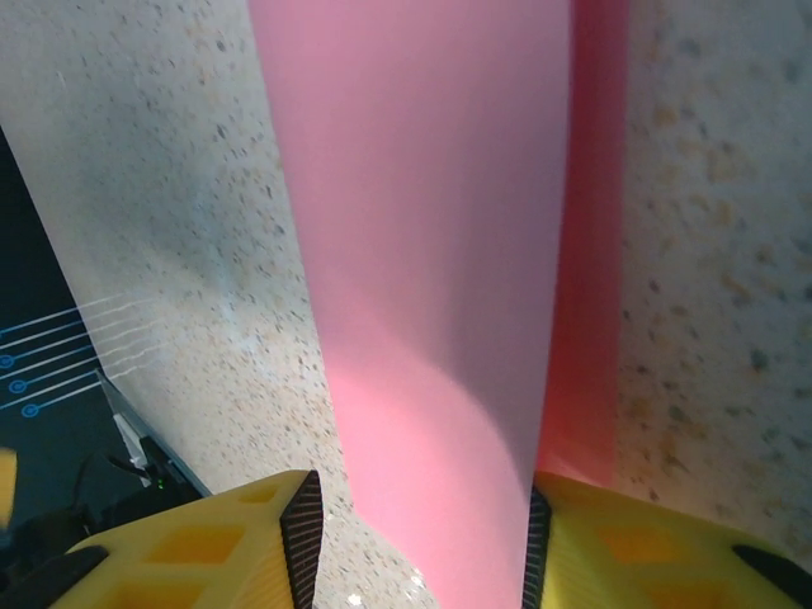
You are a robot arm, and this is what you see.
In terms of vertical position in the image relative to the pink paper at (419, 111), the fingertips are further down.
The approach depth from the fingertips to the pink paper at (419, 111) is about 35 millimetres.
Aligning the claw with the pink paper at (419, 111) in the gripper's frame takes 1 millimetre right and 64 millimetres up.
